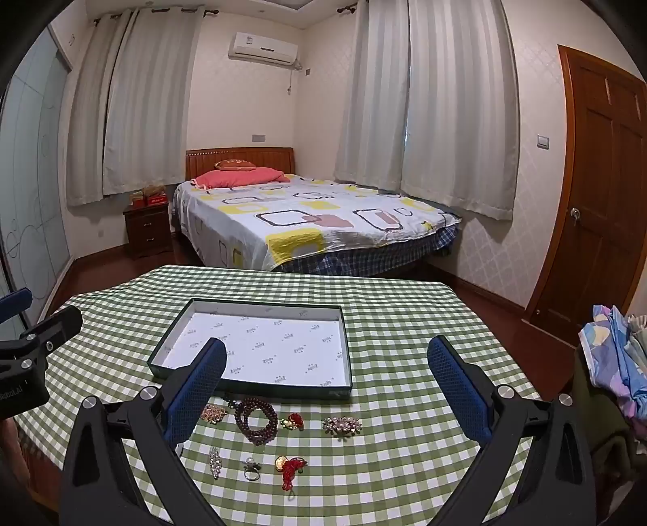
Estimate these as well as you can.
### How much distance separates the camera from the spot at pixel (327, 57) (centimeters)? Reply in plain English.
The camera sees the spot at pixel (327, 57) at a depth of 206.9 cm.

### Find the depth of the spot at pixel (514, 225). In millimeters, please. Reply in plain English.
The spot at pixel (514, 225) has a depth from the camera of 1281 mm.

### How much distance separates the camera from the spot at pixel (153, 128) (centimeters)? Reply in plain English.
Measured from the camera, the spot at pixel (153, 128) is 166.1 cm away.

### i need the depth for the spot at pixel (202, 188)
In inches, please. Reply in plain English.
The distance from the camera to the spot at pixel (202, 188) is 75.6 in.

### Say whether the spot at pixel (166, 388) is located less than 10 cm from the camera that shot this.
Yes

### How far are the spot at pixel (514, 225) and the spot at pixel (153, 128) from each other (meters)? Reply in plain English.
Taking depth into account, the spot at pixel (514, 225) and the spot at pixel (153, 128) are 3.146 m apart.

